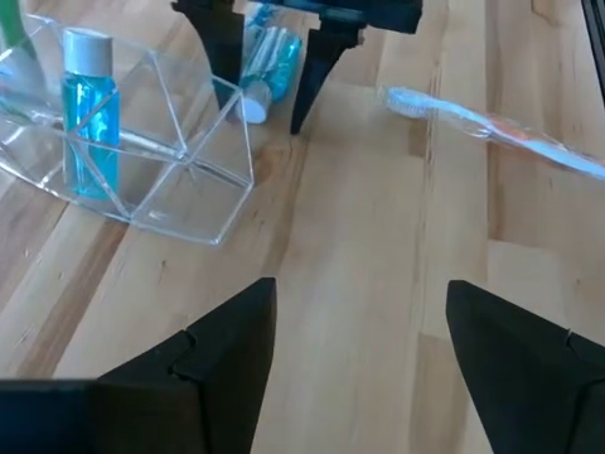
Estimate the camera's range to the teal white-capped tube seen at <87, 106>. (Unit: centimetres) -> 23.0cm
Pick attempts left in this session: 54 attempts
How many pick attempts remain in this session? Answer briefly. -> 54 attempts
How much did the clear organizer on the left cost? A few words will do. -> Can't tell from the photo
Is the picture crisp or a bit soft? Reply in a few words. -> A bit soft
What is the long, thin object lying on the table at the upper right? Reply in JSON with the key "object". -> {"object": "toothbrush"}
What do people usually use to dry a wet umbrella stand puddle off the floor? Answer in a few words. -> A mop
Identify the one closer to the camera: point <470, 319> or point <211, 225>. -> Point <470, 319>
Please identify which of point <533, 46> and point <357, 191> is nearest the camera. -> Point <357, 191>
